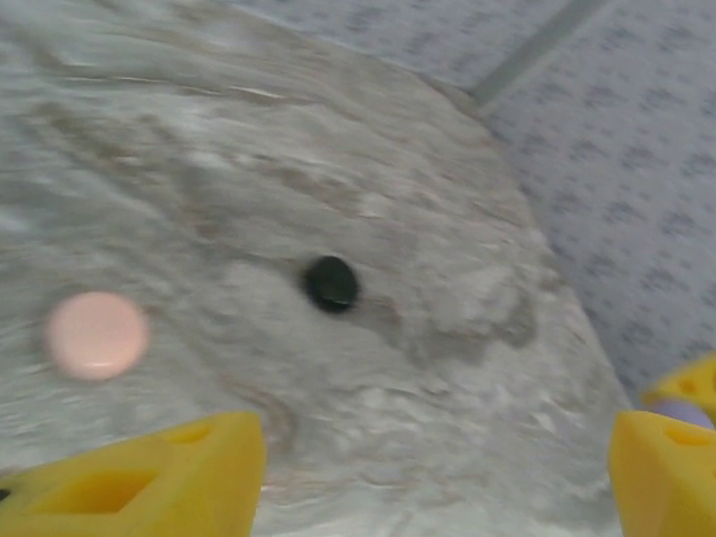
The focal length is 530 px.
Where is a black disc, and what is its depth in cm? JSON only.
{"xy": [331, 283], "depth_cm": 42.0}
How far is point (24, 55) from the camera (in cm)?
35.0
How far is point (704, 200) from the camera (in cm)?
73.3
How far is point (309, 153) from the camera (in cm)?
51.1
